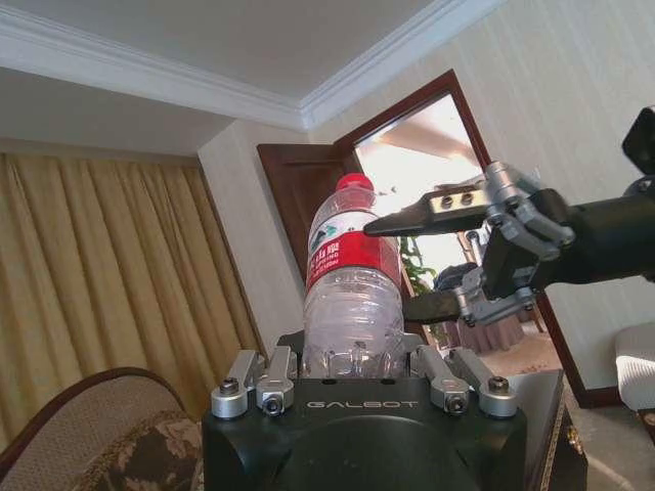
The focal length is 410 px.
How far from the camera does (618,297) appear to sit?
2.080 meters

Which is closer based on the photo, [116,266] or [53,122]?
[53,122]

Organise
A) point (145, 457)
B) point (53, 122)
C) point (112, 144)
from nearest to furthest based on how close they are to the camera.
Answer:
point (145, 457) < point (53, 122) < point (112, 144)

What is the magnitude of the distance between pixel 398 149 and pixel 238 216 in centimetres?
116.3

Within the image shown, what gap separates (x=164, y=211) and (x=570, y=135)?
8.331ft

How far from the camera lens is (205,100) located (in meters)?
2.272

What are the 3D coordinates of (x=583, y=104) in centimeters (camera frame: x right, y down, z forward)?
(131.3, -74.9, 205.5)

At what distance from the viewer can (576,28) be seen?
203.2cm

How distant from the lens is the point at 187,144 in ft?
8.451

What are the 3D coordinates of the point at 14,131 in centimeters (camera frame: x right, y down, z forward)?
(-149.6, -56.7, 190.8)

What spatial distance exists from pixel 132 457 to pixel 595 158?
2457 millimetres

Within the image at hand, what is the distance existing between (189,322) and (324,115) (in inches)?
67.94

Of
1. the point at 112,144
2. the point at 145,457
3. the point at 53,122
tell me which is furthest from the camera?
the point at 112,144

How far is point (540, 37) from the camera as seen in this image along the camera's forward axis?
2.123 metres

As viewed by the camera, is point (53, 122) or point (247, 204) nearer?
point (53, 122)

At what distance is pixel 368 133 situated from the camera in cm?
273.4

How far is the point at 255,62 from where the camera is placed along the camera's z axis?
2.363 meters

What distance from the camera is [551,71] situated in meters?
2.116

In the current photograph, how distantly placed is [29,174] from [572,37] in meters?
2.996

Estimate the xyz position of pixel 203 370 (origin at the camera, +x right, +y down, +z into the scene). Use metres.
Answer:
(-0.796, 0.766, 2.552)

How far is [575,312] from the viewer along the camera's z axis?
2.206 meters

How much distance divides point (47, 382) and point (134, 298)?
621mm

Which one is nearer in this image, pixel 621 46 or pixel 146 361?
pixel 621 46
